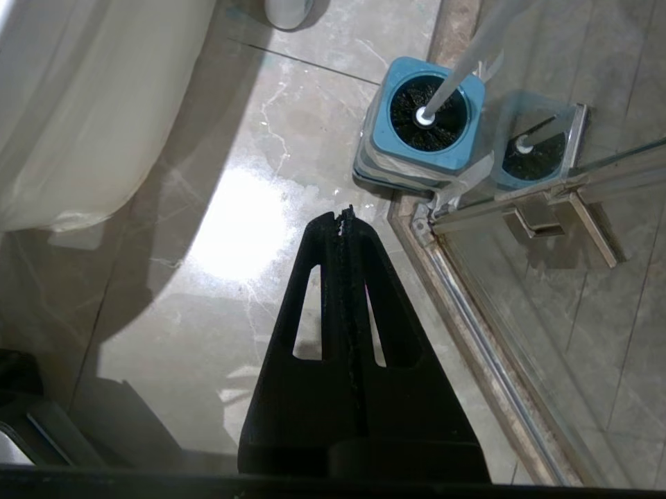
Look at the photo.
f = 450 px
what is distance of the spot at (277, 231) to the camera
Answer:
600 mm
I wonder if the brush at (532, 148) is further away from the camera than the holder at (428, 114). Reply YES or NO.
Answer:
NO
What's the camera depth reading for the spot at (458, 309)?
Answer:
578 mm
